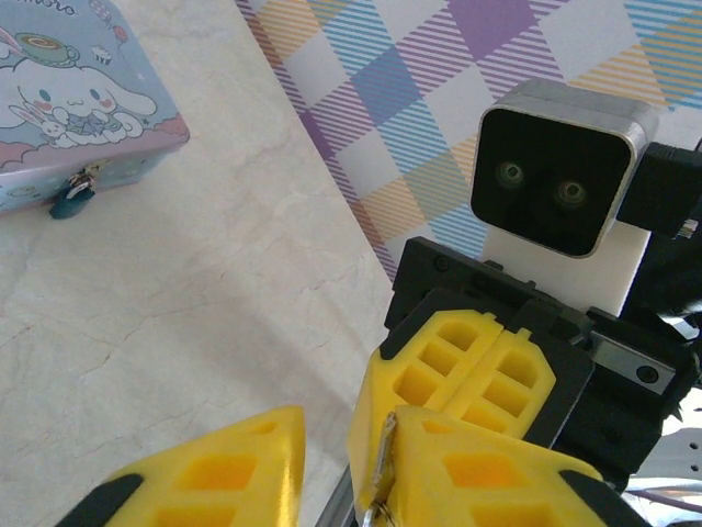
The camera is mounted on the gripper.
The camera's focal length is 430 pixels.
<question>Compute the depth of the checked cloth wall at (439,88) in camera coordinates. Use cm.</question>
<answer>Approximately 64.1 cm</answer>
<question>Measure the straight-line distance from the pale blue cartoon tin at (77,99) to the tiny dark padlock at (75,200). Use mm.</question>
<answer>Approximately 70 mm</answer>
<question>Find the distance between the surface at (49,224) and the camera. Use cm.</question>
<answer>Approximately 31.4 cm</answer>
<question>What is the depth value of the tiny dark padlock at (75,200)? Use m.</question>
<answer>Approximately 0.310 m</answer>
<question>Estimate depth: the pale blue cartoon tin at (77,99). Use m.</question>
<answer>Approximately 0.285 m</answer>
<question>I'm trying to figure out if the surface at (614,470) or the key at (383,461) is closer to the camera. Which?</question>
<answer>The key at (383,461)</answer>
